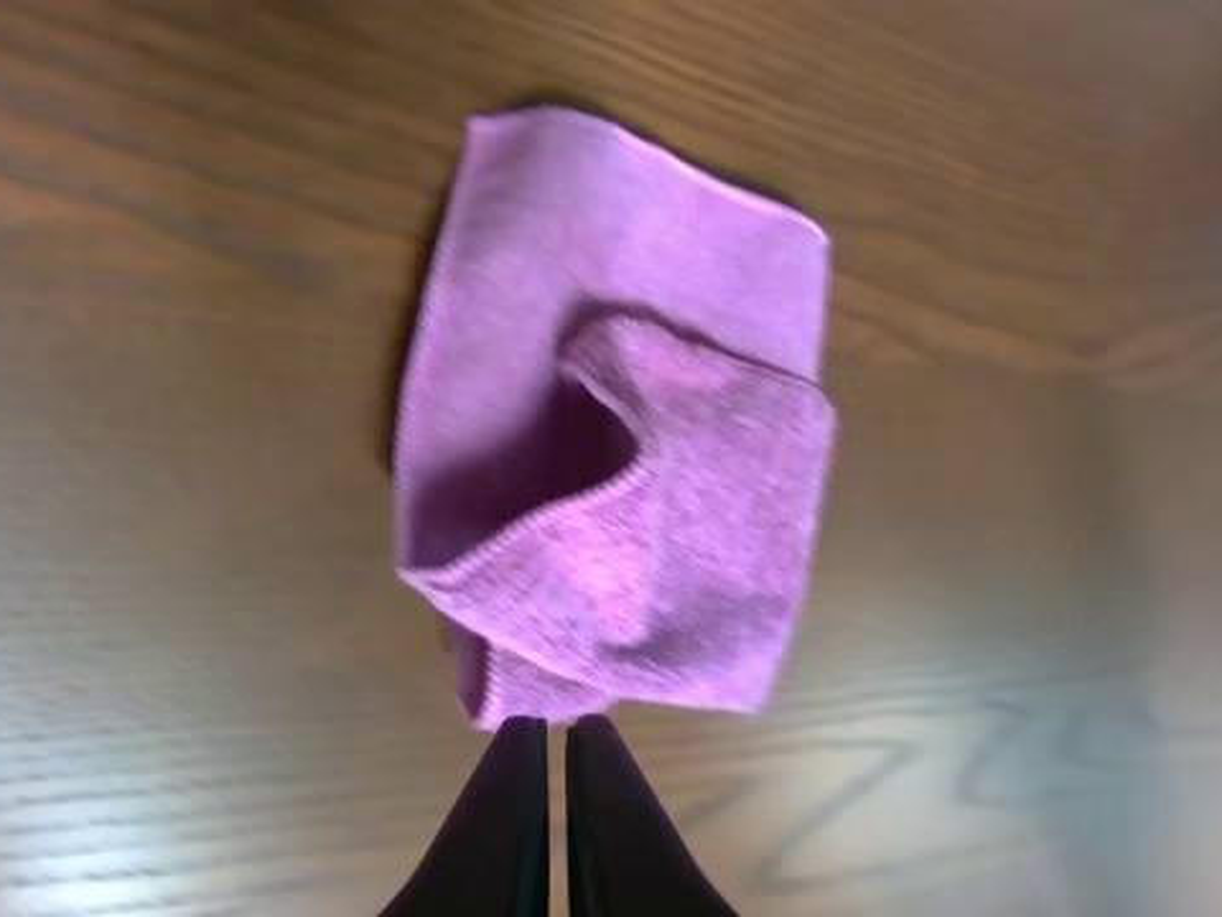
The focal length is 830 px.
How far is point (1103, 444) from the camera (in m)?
0.45
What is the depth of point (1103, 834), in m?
0.51
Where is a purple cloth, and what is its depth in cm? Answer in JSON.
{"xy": [614, 424], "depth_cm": 22.9}
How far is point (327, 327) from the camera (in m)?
0.23
